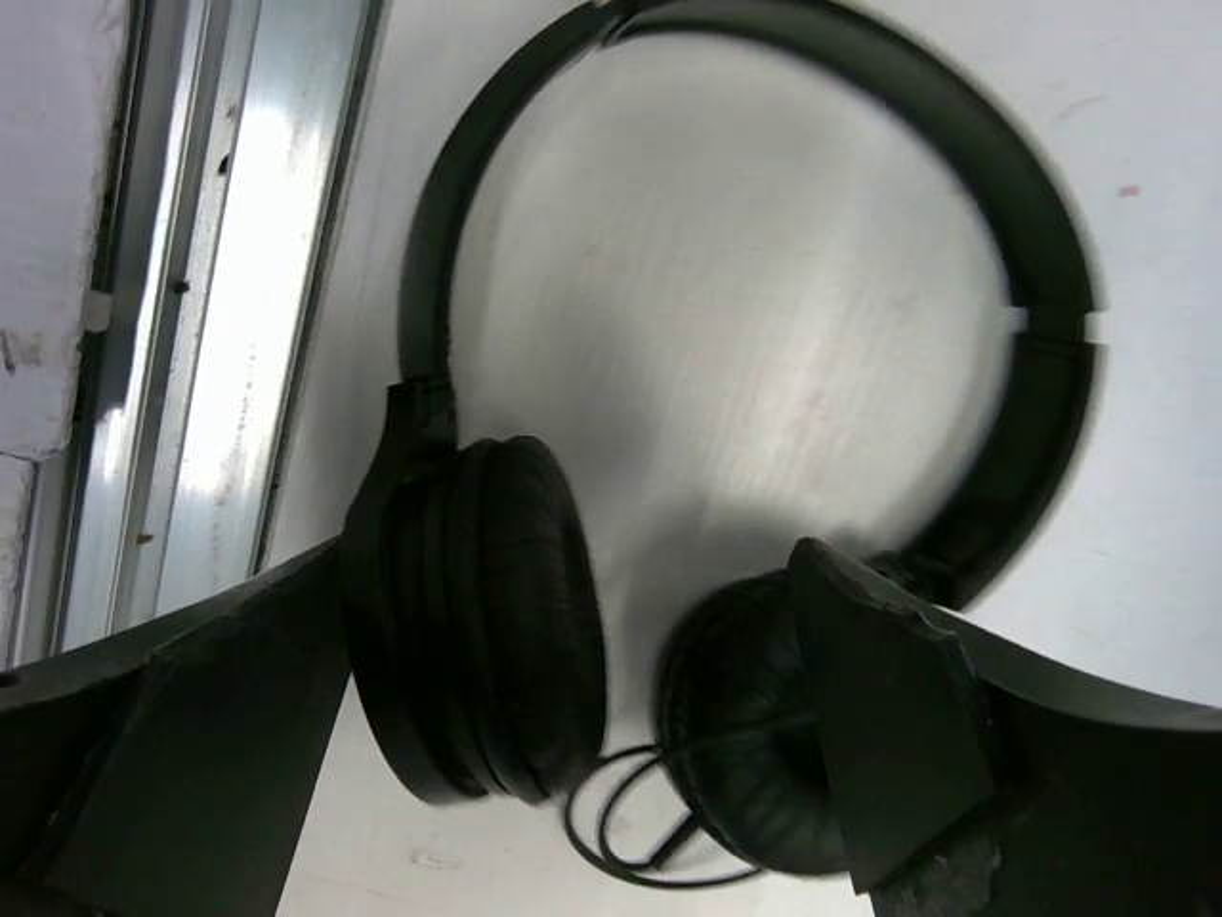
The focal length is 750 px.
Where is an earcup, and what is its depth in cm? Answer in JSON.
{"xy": [753, 788], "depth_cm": 16.0}
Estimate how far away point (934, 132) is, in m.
0.173
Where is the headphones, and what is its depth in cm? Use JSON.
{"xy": [472, 625], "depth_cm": 12.0}
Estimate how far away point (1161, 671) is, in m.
0.236
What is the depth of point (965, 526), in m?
0.200
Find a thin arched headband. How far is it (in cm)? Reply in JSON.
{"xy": [986, 520], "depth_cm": 19.8}
